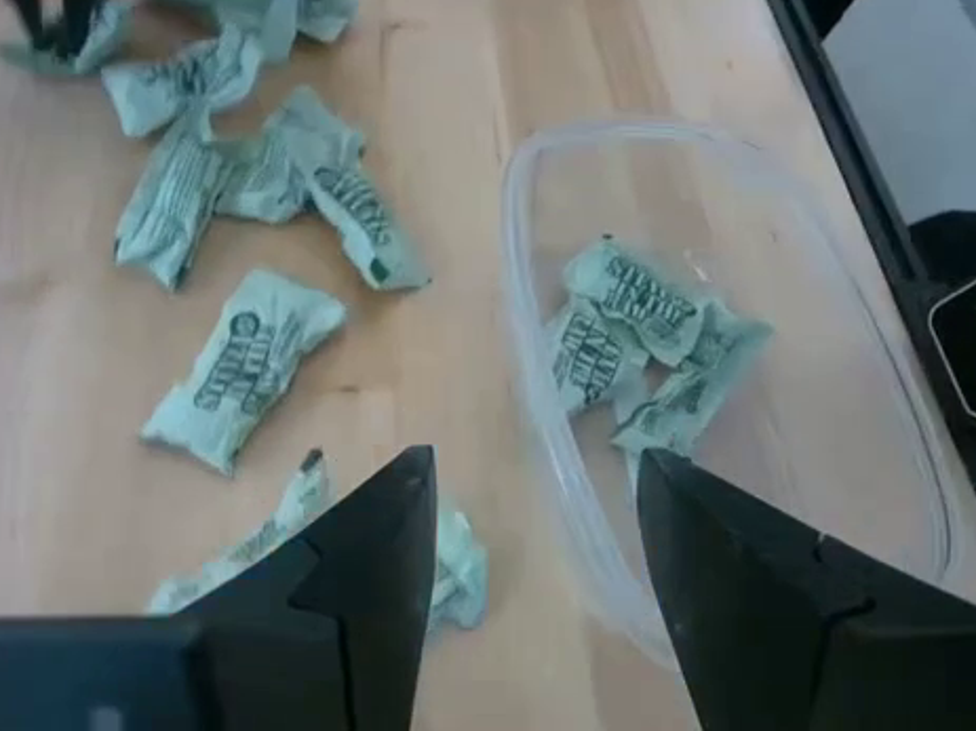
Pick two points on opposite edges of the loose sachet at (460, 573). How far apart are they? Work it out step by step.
True span ≈ 2.6 cm
Endpoints: (456, 624), (465, 517)
Apparent span = √((465 − 456)² + (624 − 517)²) = 107 px
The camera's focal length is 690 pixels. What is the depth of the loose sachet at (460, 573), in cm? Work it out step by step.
Depth = focal length × true span / apparent span = 690 × 2.6 / 107 = 16.8 cm
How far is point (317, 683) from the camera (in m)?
0.052
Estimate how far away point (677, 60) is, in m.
0.289
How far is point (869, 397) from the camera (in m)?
0.228
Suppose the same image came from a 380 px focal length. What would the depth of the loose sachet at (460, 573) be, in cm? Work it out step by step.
Depth = focal length × true span / apparent span = 380 × 2.6 / 107 = 9.2 cm
